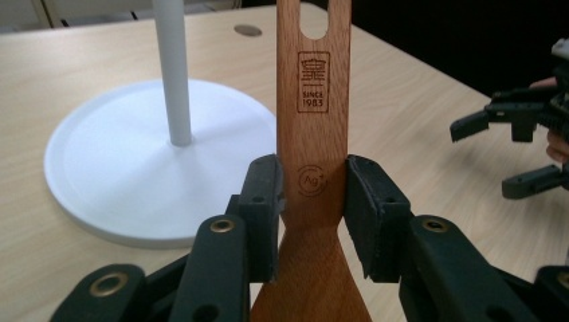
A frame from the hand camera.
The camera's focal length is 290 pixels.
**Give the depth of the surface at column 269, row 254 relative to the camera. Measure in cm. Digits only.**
7.4

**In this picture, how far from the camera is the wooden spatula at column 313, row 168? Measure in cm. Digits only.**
9.8

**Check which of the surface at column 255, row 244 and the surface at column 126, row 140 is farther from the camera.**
surface at column 126, row 140

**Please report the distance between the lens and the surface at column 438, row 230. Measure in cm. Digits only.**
6.8

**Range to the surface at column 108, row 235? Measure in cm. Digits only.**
20.4

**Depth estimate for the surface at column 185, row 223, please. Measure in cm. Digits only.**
21.8

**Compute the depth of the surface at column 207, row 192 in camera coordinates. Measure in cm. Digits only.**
24.0

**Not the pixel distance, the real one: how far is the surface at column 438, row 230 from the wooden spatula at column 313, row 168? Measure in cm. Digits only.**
4.2

